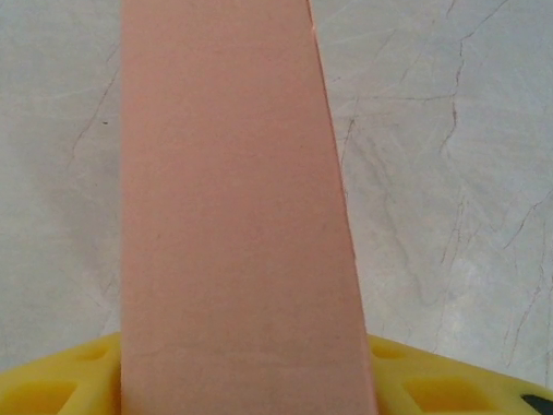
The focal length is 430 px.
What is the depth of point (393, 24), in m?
0.225
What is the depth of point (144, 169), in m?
0.092
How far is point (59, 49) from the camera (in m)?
0.200
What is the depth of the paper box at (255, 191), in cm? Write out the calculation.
Physical span ≈ 4.6 cm
Endpoints: (123, 191), (344, 191)
Apparent span = 344 − 123 = 221 px
Depth = focal length × physical span ÷ apparent span = 430 × 4.6 ÷ 221 = 9.0 cm
